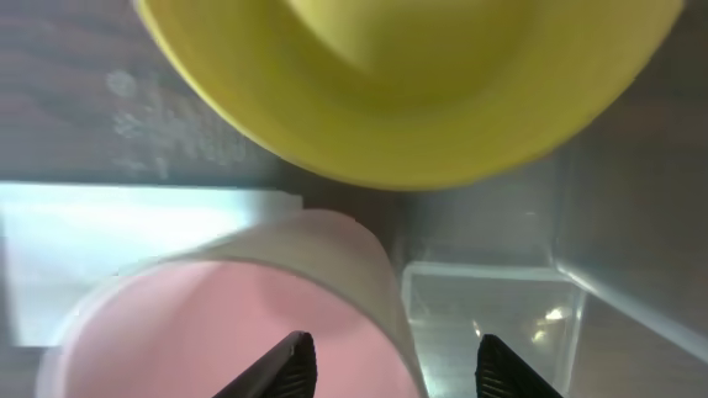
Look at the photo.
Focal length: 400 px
(1) Pushing the pink cup at pixel (222, 345) rightward: does that bring it nearer the image centre?
a. yes
b. no
Solution: a
(2) Someone sharing the camera's viewpoint is told to glance toward the pink cup at pixel (222, 345). With 12 o'clock straight ahead, should they glance nearer 9 o'clock or 3 o'clock?
a. 9 o'clock
b. 3 o'clock
Solution: a
